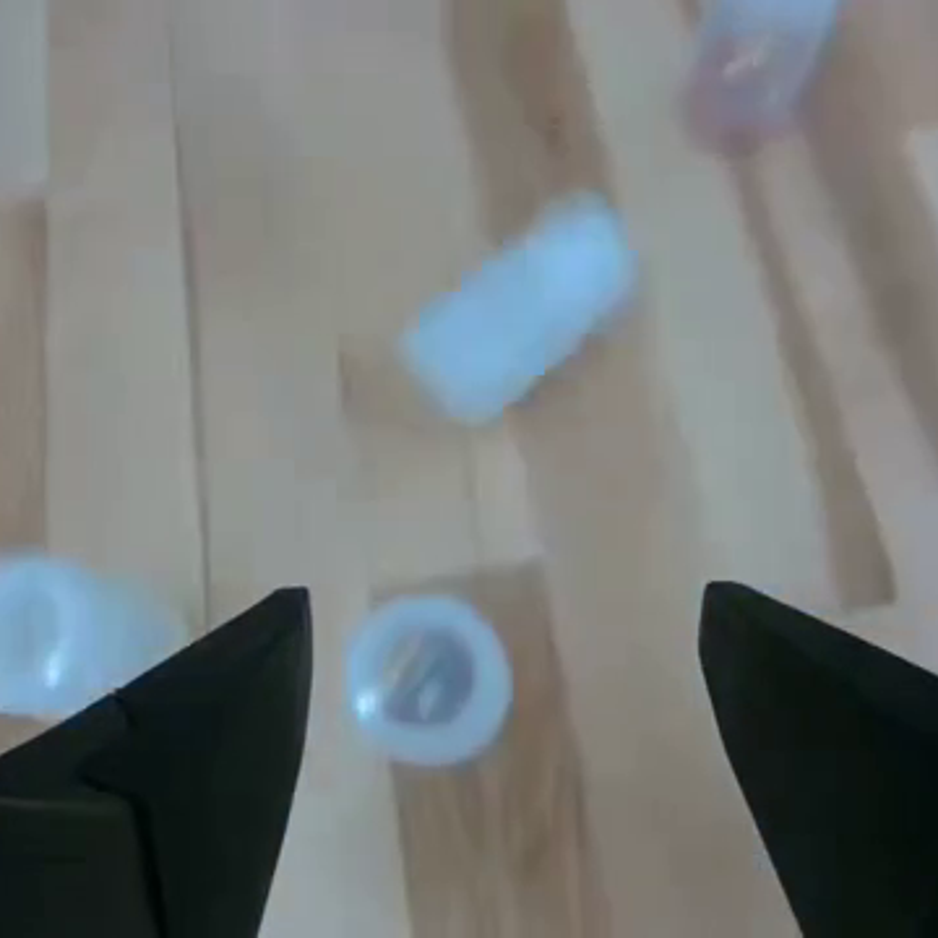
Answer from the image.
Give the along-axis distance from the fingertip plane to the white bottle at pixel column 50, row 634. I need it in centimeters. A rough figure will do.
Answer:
About 5 centimeters, forward only.
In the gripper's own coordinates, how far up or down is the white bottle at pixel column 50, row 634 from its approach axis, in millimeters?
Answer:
You'd move 30 millimeters down.
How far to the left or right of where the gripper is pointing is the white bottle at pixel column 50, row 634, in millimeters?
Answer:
I'd say 84 millimeters left.
